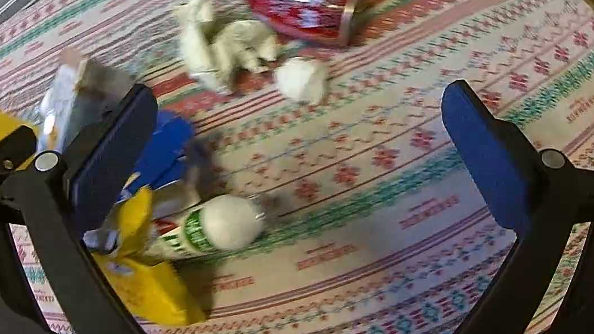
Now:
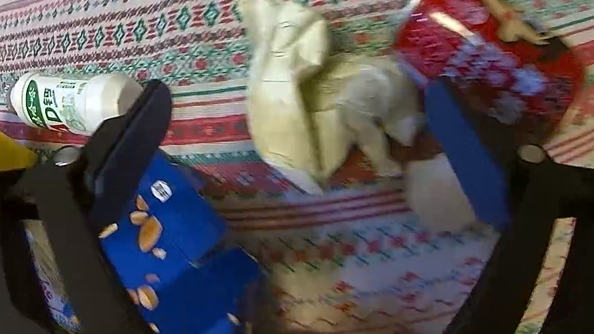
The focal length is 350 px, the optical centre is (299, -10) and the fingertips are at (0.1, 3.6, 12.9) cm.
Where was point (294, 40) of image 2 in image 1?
[195, 14]
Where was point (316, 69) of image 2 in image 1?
[210, 25]
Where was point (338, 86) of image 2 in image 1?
[223, 32]
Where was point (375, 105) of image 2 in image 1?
[242, 35]
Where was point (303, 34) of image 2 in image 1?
[200, 10]
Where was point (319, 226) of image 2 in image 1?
[236, 120]
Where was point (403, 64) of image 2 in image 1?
[260, 17]
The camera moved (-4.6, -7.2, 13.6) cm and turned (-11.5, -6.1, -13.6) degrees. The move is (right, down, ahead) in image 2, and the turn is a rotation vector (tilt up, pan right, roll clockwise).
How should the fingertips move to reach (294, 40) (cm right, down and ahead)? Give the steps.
Same point in image 1: (195, 14)
Lens distortion: small
Corrected for the turn = (195, 14) rotated by (11.5, 6.1, 13.6) degrees = (239, -76)
Disparity in y = -76 - 40 = -116 px
Pixels from centre = -76 - (-10) = -66 px
Depth = (focal length * move down - pixels from centre * move ahead) / disparity = (350 * (-7.2) - (-66) * 13.6) / (-116) = (-2520 - (-897.6)) / (-116) = -1622.4 / (-116) = 14.0 cm
Right of the camera = (x - centre x) * depth / focal length = (294 - 299) * 14.0 / 350 = -0.2 cm
Down from the camera = (y - centre y) * depth / focal length = (40 - (-10)) * 14.0 / 350 = 2.0 cm
From the fingertips = (right, down, depth) - fingertips = (-0.2, 2.0, 14.0) - (0.1, 3.6, 12.9) = (-0.3, -1.6, 1.1) cm
Between the fingers? maybe
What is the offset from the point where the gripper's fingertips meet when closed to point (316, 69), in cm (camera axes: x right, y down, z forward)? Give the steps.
Same point in image 1: (210, 25)
Lens distortion: small
Corrected for the turn = (210, 25) rotated by (11.5, 6.1, 13.6) degrees = (251, -62)
Disparity in y = -62 - 69 = -131 px
Pixels from centre = -62 - (-10) = -52 px
Depth = (focal length * move down - pixels from centre * move ahead) / disparity = (350 * (-7.2) - (-52) * 13.6) / (-131) = (-2520 - (-707.2)) / (-131) = -1812.8 / (-131) = 13.8 cm
Right of the camera = (x - centre x) * depth / focal length = (316 - 299) * 13.8 / 350 = 0.7 cm
Down from the camera = (y - centre y) * depth / focal length = (69 - (-10)) * 13.8 / 350 = 3.1 cm
From the fingertips = (right, down, depth) - fingertips = (0.7, 3.1, 13.8) - (0.1, 3.6, 12.9) = (0.6, -0.5, 0.9) cm
Between the fingers? maybe
